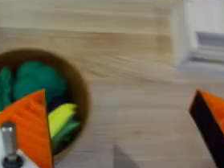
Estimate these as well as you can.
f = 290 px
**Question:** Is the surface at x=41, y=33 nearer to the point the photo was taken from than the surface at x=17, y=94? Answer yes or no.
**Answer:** no

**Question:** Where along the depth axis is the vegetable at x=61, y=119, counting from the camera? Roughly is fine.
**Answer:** 324 millimetres

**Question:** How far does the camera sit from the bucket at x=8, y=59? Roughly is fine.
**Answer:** 326 millimetres

